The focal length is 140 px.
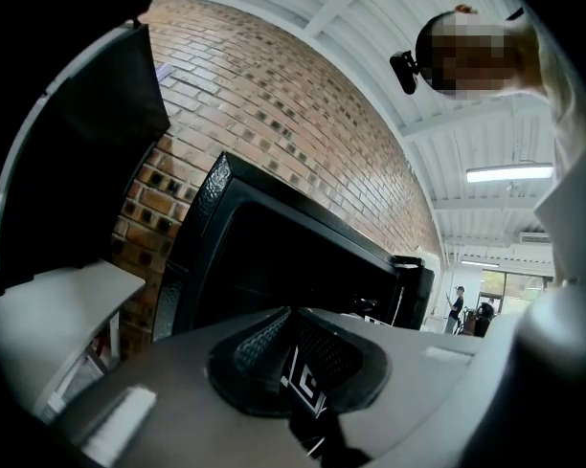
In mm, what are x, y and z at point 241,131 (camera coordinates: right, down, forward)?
(-193, -385, 461)

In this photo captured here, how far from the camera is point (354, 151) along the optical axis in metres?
0.78

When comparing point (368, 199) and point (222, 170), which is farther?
point (368, 199)

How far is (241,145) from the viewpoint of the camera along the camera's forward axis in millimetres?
466

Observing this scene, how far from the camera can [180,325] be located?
0.09 m

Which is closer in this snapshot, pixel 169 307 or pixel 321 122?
pixel 169 307

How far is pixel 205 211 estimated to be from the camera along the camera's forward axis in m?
0.11

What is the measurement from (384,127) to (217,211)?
1.61 metres

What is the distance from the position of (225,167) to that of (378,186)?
1079 millimetres

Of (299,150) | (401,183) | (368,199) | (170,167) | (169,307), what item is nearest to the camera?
(169,307)

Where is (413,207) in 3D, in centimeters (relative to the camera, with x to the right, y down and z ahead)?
(133.6, -30.3, 132.0)

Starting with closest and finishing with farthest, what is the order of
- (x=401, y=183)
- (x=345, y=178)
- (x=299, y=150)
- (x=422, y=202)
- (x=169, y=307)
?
(x=169, y=307), (x=299, y=150), (x=345, y=178), (x=401, y=183), (x=422, y=202)

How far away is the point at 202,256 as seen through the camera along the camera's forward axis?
10.4 centimetres

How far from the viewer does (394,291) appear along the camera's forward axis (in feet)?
0.79

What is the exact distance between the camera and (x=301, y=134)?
1.928 feet

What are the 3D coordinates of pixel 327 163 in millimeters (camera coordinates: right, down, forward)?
(173, -355, 669)

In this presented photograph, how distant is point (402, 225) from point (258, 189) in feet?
4.82

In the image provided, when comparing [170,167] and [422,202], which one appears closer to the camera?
[170,167]

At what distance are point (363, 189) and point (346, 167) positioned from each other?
183 mm

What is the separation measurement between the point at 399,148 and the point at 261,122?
1.48 meters

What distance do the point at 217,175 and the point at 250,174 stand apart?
28 mm

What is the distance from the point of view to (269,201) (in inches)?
5.10

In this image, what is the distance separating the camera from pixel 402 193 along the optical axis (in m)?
1.15
